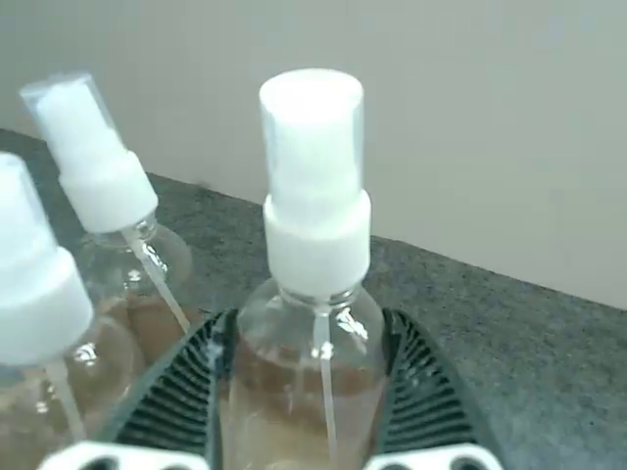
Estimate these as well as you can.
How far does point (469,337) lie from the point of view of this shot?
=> Around 26.0 centimetres.
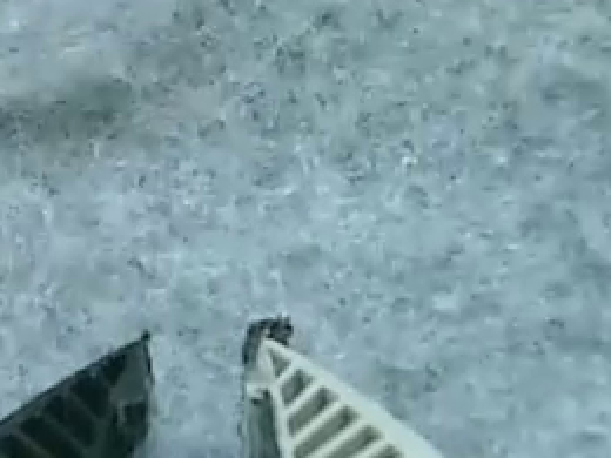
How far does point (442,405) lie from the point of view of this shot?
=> Around 13.4 centimetres.
